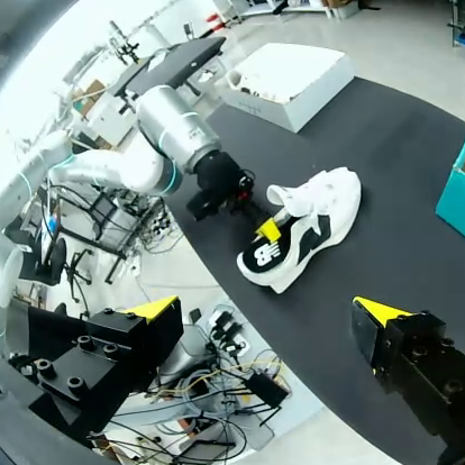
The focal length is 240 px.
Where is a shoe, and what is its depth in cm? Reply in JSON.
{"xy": [319, 211], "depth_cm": 40.7}
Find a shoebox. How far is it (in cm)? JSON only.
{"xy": [282, 84], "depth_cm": 57.7}
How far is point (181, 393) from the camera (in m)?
0.867
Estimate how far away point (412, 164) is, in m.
0.445
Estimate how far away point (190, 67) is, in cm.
133.9
